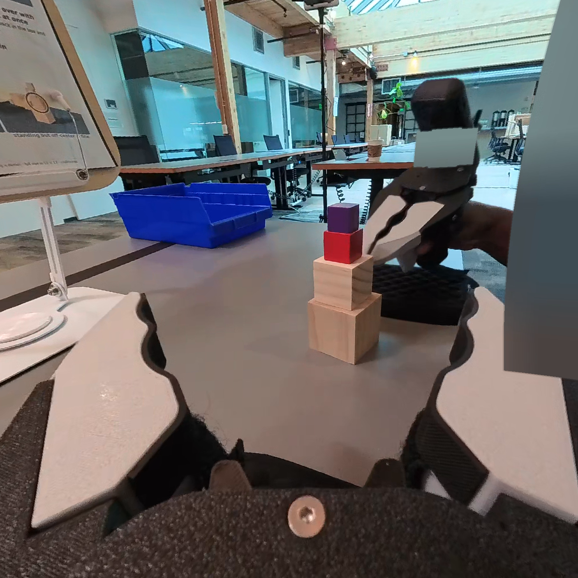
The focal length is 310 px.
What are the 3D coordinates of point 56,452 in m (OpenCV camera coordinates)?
(-0.047, 0.033, 0.066)

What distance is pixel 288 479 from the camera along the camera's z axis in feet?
0.550

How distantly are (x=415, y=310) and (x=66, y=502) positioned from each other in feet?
1.074

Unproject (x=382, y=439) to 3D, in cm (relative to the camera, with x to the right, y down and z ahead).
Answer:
(6.4, 10.1, 20.3)

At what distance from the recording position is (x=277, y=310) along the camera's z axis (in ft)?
1.254

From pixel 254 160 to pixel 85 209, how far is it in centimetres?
315.1

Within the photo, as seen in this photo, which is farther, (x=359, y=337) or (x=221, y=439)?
(x=359, y=337)

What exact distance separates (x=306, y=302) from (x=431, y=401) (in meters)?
0.330

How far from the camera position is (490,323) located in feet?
0.304

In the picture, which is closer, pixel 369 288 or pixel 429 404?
pixel 429 404

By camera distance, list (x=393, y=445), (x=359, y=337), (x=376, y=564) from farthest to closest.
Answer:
(x=359, y=337) > (x=393, y=445) > (x=376, y=564)

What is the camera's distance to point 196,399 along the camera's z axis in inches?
10.01

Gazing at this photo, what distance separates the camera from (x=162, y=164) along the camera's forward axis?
9.041ft

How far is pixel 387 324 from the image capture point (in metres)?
0.334

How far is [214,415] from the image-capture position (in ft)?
0.777

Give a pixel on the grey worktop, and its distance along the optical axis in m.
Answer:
[242, 329], 0.348 m

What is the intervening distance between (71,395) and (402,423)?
0.658ft

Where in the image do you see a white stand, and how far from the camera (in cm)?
(7, 333), 35.5 cm

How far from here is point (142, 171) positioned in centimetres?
240.2
